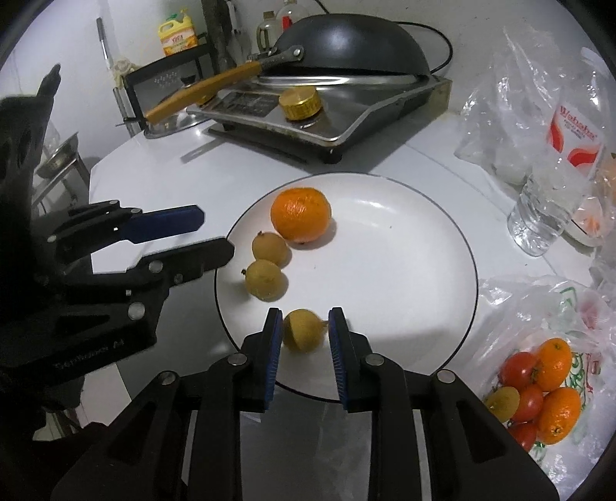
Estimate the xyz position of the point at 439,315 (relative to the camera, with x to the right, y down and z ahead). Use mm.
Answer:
(88, 42, 134)

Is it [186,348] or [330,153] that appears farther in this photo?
[330,153]

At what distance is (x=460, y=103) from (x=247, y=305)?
580 mm

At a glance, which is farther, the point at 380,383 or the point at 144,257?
the point at 144,257

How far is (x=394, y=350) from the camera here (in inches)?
5.10

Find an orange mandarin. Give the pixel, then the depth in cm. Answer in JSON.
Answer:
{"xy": [300, 214], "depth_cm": 15.8}

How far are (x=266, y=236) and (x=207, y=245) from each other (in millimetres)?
53

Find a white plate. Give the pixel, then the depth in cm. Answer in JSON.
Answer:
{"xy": [404, 246], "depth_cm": 17.7}

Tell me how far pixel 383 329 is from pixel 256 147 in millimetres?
289

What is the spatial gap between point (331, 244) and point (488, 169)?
10.74 inches

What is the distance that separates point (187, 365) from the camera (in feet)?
0.461

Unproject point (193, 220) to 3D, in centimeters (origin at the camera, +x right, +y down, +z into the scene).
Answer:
(-7.4, -2.1, 14.6)

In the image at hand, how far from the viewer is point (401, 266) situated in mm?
167

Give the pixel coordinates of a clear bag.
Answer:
[539,378]

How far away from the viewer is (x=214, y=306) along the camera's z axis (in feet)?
0.554

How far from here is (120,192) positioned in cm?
30.5

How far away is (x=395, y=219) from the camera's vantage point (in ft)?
0.617

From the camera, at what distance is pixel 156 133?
450 millimetres

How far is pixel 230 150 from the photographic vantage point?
1.042ft

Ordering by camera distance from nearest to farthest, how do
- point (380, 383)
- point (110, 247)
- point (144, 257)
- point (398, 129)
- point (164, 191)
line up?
point (380, 383)
point (144, 257)
point (110, 247)
point (164, 191)
point (398, 129)
